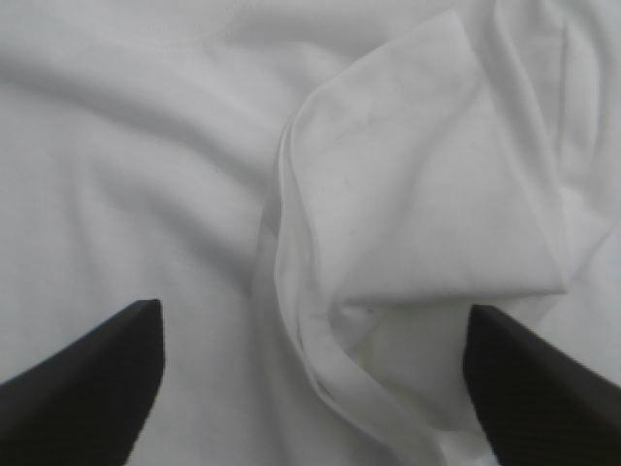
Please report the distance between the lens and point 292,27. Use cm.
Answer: Point 292,27 sits about 18.1 centimetres away.
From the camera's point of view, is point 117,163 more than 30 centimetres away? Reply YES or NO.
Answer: NO
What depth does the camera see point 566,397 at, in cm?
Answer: About 8.0 centimetres from the camera.
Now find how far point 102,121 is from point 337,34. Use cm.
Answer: About 10.4 centimetres.
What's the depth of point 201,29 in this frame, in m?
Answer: Maybe 0.194 metres.
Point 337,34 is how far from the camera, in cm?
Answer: 17.7 centimetres, roughly.
